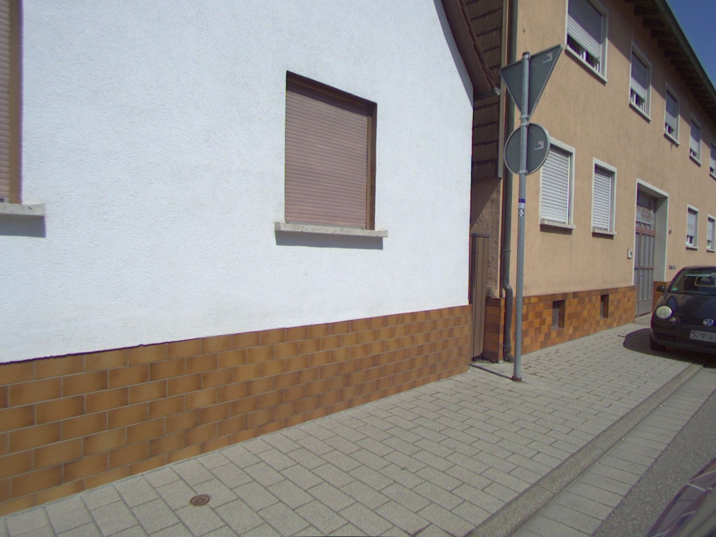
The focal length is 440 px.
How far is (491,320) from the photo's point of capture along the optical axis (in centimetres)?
631

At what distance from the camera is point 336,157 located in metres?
4.10

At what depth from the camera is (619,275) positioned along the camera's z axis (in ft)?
33.2

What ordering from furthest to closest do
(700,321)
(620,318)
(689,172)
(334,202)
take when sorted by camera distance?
(689,172) → (620,318) → (700,321) → (334,202)

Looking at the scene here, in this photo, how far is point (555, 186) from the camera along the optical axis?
766 centimetres

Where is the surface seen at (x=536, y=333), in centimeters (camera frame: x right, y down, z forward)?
(278, 96, 703)

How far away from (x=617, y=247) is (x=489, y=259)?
5236 mm

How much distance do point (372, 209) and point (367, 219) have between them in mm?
113

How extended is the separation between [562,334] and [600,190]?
3386 mm

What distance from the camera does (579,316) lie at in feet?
27.1

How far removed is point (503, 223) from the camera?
6301mm

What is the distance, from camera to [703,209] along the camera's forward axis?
1686 cm

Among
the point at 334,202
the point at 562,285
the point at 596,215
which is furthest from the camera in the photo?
the point at 596,215

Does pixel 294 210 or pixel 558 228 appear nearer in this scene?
pixel 294 210

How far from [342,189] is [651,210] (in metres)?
12.1

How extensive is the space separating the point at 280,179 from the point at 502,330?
4.05 m

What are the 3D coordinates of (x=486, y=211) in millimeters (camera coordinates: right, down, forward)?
(1840, -789, 6466)

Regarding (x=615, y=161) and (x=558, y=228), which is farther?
(x=615, y=161)

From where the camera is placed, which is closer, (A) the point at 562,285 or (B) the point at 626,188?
(A) the point at 562,285

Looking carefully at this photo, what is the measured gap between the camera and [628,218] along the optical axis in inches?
408

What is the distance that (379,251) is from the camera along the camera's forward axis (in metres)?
4.44

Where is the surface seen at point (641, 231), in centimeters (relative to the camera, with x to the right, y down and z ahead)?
(760, -97, 1219)

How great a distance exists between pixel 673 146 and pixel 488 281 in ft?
35.0
